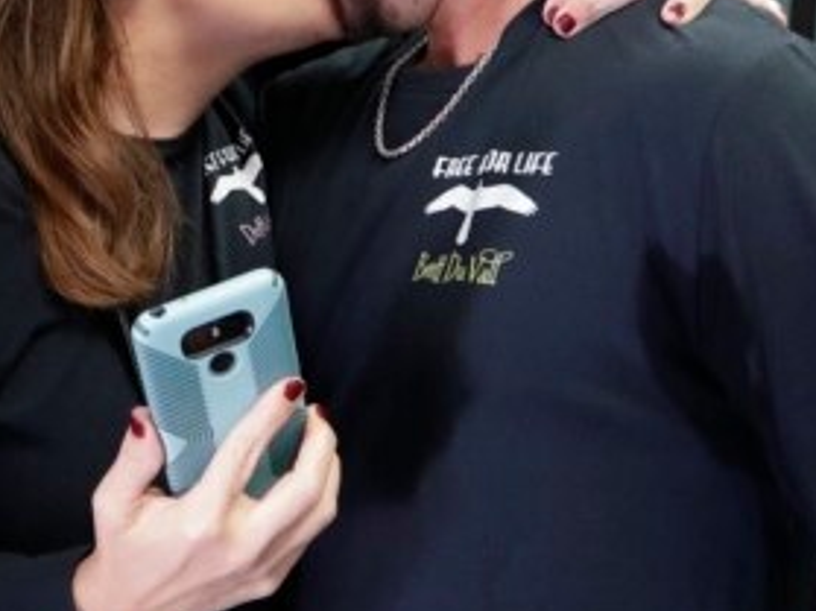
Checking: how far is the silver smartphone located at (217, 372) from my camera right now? The camera depth at the silver smartphone located at (217, 372) is 4.4 feet.
